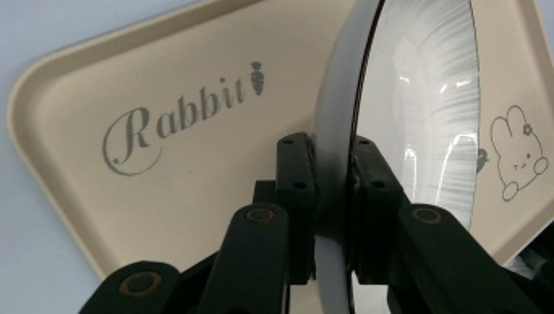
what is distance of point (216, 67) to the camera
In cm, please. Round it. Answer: Around 21cm.
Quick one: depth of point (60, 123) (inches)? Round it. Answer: Around 7in.
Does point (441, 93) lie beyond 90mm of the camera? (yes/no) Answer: Yes.
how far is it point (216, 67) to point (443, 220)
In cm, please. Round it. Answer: Around 16cm.
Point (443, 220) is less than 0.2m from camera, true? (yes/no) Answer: Yes.
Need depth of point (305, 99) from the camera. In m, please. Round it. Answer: Around 0.23m.
